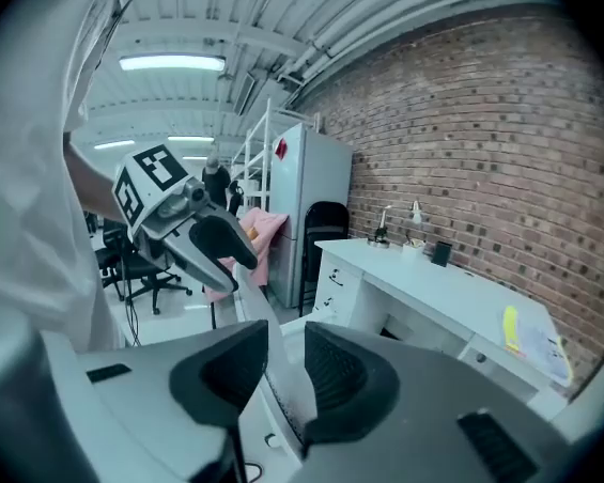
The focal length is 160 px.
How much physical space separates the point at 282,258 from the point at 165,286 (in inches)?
48.44

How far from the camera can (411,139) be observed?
91.1 centimetres

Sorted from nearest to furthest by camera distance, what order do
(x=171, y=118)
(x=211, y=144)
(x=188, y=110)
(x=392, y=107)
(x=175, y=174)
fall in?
(x=175, y=174) < (x=392, y=107) < (x=188, y=110) < (x=171, y=118) < (x=211, y=144)

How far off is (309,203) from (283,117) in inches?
43.90

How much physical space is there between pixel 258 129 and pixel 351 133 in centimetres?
114.7

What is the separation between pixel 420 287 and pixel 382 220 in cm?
56.9

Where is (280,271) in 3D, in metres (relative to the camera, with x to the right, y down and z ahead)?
(-0.189, 0.273, 1.416)

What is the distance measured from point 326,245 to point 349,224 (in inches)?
21.54

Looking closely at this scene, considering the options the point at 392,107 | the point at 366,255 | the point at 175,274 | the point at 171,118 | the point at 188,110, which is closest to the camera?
the point at 366,255

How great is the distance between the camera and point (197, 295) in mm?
1397

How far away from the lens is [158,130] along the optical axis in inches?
120.85

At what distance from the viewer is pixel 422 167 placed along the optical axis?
88.6 centimetres

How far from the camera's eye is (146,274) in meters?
0.960

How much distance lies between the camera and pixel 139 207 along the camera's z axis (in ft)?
0.367

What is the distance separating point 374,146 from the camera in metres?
1.178

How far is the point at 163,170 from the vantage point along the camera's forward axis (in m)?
0.130

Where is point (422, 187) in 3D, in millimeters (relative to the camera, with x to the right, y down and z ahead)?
(792, -350, 908)

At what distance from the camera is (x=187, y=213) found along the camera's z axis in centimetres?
16.9

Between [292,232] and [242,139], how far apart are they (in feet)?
15.867

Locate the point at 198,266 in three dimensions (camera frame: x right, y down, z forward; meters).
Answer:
(-0.106, 0.026, 0.146)

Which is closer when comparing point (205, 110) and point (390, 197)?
point (390, 197)

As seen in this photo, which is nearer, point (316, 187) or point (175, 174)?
point (175, 174)

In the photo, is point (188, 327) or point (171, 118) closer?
point (188, 327)
